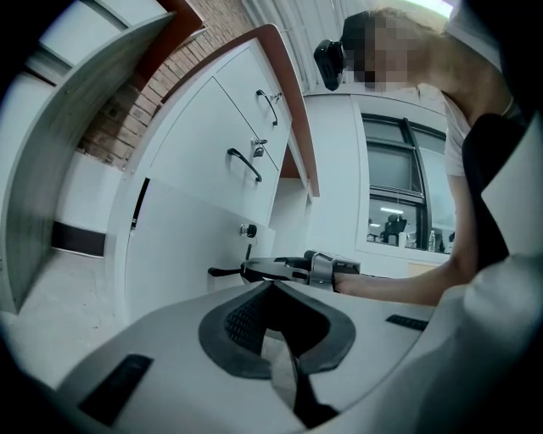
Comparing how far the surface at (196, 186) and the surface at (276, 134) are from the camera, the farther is the surface at (276, 134).
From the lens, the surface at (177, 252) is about 14 cm away.
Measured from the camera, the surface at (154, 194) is 11 cm away.
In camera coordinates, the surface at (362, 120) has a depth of 162 cm.
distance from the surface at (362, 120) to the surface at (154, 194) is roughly 285 cm
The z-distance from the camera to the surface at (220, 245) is 20 cm.
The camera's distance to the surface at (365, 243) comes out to 101 cm.
